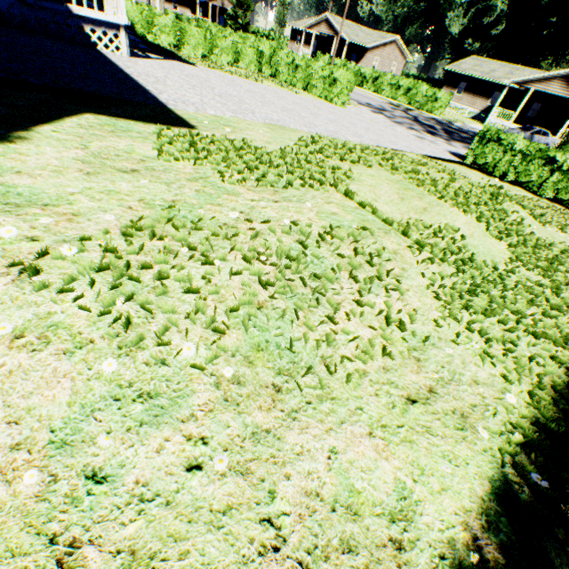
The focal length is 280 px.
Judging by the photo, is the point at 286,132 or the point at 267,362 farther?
the point at 286,132

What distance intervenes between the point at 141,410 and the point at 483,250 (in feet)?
16.3

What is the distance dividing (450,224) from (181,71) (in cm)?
1104

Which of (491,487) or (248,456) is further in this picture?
(491,487)

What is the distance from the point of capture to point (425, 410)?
216 cm

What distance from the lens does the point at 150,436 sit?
153 cm

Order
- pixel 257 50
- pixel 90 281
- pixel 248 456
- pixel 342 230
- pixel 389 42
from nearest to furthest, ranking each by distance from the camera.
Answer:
pixel 248 456, pixel 90 281, pixel 342 230, pixel 257 50, pixel 389 42

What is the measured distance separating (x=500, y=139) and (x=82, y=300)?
58.4 feet

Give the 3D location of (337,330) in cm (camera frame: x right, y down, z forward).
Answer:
(44, 38, 238)

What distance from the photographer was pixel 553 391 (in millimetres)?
2607

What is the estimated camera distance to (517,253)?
4.70 m

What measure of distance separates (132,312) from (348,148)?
18.7 feet

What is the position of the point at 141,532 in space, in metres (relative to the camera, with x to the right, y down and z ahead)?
(-0.64, 1.11, 1.27)

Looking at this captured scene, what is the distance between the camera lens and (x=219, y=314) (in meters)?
2.00

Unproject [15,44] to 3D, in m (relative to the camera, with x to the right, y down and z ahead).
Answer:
(-5.66, -5.04, 5.99)

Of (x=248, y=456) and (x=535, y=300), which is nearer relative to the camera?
(x=248, y=456)

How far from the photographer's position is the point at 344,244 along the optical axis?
294 centimetres

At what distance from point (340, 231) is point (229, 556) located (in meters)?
2.71

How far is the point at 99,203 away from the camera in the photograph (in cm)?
253

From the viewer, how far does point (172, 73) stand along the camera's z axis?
368 inches

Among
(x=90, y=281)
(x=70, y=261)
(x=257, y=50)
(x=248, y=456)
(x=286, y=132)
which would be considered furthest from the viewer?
(x=257, y=50)

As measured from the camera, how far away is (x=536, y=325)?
321 centimetres

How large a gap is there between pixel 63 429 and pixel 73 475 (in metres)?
0.24
